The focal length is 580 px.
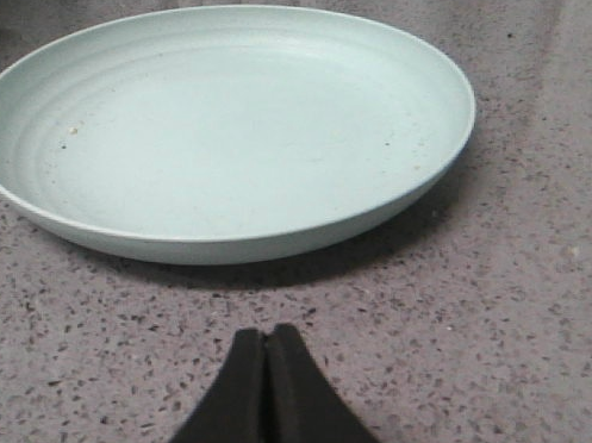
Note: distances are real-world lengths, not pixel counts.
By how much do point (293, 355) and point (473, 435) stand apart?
0.252ft

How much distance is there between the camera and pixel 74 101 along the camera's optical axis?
0.914ft

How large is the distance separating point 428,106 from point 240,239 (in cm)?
13.2

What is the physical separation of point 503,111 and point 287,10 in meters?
0.126

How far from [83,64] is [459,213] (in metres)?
0.197

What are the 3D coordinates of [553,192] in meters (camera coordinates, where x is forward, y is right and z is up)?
(0.234, 0.100, 0.011)

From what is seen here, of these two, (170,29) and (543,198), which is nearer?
(543,198)

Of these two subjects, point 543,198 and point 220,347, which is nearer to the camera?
point 220,347

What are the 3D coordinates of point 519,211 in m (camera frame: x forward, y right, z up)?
(0.225, 0.084, 0.004)

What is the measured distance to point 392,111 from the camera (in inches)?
10.79

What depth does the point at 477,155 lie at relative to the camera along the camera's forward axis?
0.255 m

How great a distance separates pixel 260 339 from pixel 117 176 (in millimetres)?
152

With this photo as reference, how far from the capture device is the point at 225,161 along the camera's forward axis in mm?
245

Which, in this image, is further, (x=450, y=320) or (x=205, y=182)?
(x=205, y=182)

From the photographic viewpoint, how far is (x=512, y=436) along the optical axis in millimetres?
152

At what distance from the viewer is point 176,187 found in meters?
0.231

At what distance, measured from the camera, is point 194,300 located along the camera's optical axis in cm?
18.8

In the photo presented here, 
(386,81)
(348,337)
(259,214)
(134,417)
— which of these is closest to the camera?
(134,417)

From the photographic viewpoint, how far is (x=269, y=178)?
0.774ft

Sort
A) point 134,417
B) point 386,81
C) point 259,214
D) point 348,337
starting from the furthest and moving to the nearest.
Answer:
point 386,81
point 259,214
point 348,337
point 134,417

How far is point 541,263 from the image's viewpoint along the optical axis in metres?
0.202

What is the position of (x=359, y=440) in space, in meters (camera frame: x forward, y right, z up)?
(0.076, 0.008, -0.028)

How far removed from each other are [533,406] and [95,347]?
12.3 centimetres
